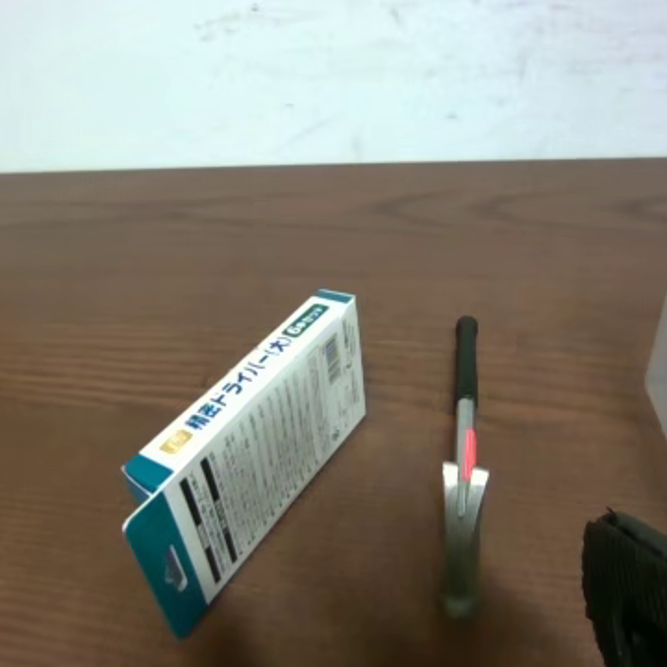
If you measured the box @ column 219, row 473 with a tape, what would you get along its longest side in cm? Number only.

14.6

